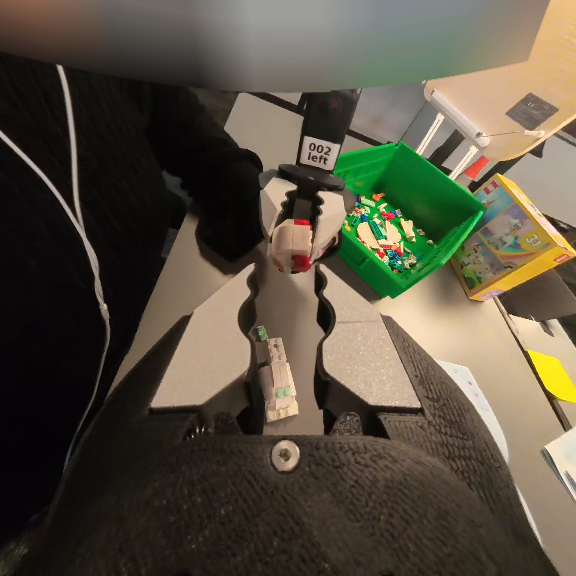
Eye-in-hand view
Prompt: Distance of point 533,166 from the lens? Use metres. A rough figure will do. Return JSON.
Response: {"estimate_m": 2.90}

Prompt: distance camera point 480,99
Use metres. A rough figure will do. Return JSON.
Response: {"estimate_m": 0.50}

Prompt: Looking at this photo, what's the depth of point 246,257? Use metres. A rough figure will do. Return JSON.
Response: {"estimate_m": 0.33}

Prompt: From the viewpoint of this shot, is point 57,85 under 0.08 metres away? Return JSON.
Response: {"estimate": false}

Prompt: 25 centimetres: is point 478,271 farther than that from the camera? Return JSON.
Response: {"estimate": true}

